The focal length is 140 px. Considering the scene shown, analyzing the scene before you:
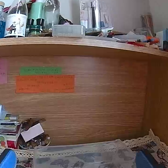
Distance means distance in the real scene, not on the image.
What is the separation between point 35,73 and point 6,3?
1.011 ft

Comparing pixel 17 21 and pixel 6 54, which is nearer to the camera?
pixel 17 21

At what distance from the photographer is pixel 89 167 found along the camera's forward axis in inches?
14.64

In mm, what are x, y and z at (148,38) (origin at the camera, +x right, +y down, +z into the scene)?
(188, -138, 376)

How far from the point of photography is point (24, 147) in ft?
1.271

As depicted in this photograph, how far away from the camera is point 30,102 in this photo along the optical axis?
478 mm

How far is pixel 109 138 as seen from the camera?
0.570 meters

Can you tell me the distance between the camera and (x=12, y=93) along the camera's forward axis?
459 millimetres

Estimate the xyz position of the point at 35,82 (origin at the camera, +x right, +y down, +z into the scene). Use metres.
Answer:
(-0.167, -0.008, 0.477)

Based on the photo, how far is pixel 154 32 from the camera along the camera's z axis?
494 mm

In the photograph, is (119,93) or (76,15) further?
(119,93)

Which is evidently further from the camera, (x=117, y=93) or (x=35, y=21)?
(x=117, y=93)

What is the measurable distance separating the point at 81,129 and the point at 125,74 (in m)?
0.280

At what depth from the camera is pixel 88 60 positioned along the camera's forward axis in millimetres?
519

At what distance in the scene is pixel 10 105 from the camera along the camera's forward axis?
46.0 centimetres

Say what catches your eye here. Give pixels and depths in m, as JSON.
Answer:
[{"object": "shelf", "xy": [52, 46], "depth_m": 0.298}]

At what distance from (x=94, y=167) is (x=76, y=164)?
5.8cm

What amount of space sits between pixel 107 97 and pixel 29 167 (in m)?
0.375
